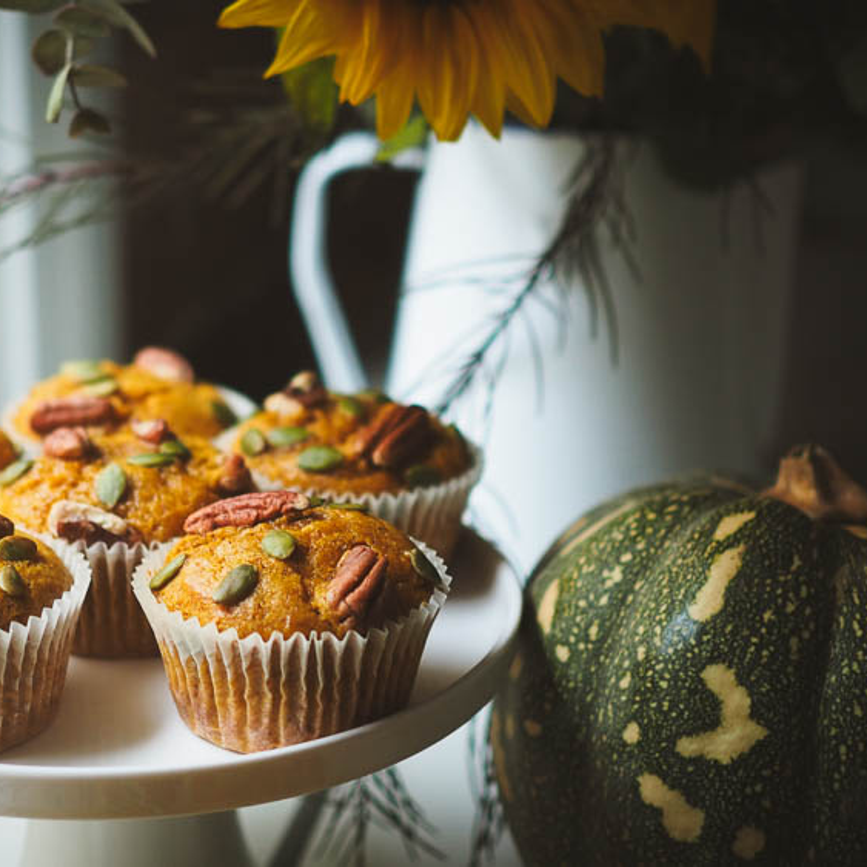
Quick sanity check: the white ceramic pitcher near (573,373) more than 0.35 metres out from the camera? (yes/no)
Yes
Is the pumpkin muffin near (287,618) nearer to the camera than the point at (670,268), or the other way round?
pumpkin muffin near (287,618)
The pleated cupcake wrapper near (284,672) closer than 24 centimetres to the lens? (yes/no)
No
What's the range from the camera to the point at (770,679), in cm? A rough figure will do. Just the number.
45
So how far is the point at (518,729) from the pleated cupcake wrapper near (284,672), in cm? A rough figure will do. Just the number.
10
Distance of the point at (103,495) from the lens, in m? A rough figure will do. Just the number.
0.49
